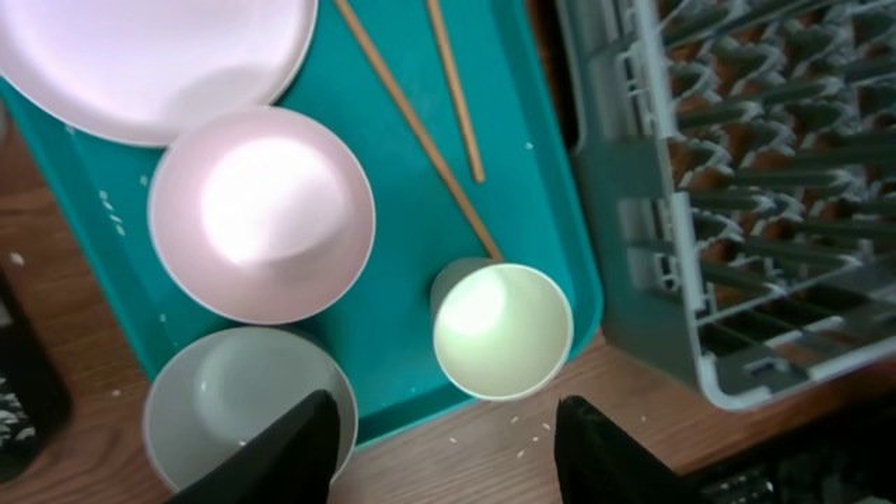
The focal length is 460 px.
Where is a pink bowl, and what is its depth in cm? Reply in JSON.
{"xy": [262, 219], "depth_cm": 29.0}
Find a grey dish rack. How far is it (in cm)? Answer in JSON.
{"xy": [732, 153], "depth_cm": 33.4}
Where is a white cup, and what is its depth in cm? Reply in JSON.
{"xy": [501, 314], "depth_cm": 28.2}
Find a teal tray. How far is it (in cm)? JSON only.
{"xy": [371, 331], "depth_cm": 31.9}
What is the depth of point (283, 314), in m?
0.265
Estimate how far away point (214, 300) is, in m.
0.255
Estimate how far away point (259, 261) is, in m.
0.293
